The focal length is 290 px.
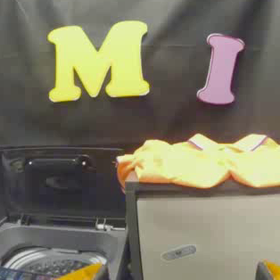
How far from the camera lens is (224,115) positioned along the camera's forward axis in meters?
1.02

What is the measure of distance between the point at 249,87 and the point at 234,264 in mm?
767

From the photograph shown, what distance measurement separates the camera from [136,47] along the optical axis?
0.99 m

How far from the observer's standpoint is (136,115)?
102.9 centimetres

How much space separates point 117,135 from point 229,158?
0.60 metres

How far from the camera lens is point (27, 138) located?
105.7 cm

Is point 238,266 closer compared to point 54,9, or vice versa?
point 238,266

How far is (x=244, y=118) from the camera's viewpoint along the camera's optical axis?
3.306ft

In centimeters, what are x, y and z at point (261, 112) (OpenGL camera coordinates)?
(43.7, 12.3, -98.3)

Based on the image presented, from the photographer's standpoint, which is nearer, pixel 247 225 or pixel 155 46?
pixel 247 225

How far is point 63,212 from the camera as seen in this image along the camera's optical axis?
75.0 centimetres

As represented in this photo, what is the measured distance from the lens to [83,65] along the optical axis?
3.291 ft

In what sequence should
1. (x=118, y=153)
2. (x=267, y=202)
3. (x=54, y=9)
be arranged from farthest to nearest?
(x=54, y=9), (x=118, y=153), (x=267, y=202)

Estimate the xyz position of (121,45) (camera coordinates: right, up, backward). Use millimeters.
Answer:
(-80, 394, -993)

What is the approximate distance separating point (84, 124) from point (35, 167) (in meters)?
0.34

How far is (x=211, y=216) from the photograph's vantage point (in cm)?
42.3

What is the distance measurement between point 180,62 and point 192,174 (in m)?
0.69
